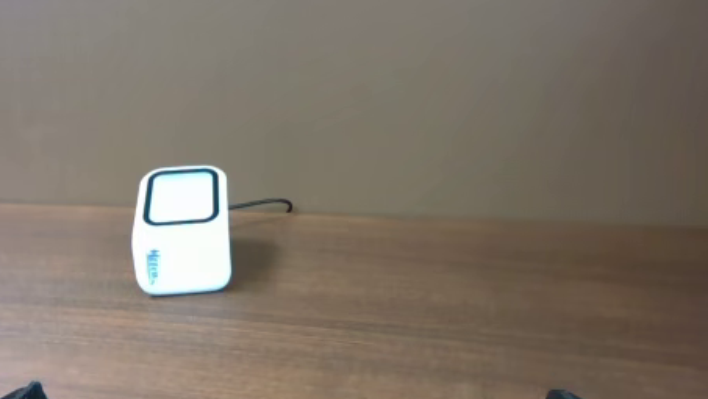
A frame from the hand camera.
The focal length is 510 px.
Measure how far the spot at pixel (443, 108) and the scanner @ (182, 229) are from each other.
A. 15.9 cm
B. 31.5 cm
B. 31.5 cm
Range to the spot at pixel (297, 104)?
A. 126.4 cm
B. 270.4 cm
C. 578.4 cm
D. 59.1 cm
D. 59.1 cm
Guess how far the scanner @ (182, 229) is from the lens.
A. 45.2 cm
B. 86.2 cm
A. 45.2 cm
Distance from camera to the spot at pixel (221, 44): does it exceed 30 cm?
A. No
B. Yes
B. Yes
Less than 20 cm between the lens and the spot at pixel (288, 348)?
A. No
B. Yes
A. No
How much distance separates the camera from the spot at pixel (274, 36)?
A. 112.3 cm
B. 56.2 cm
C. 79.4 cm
B. 56.2 cm
